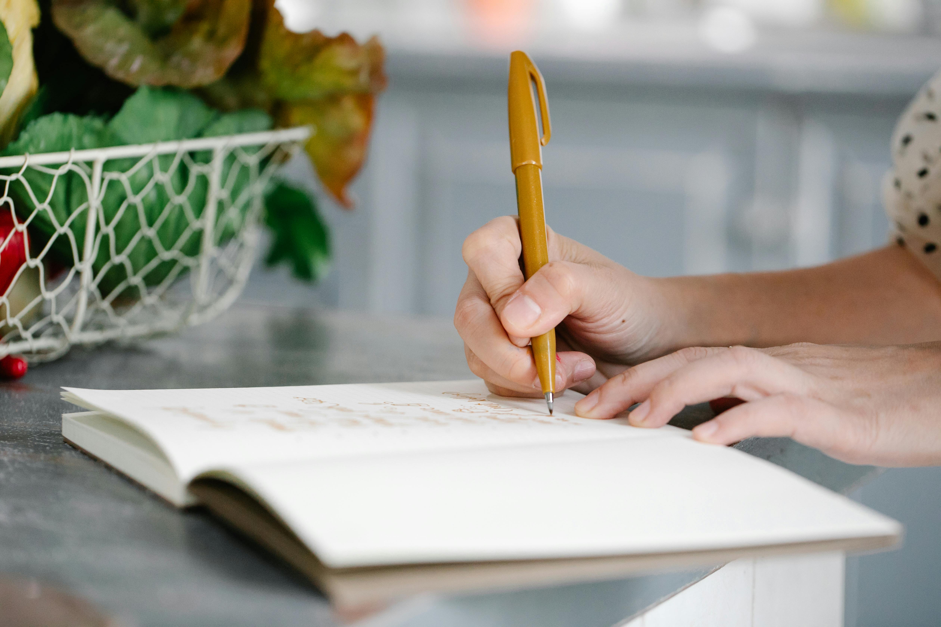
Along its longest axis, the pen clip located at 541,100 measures 0.04 metres.
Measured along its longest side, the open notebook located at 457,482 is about 0.26 metres.
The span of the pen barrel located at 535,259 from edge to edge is 0.01 metres.
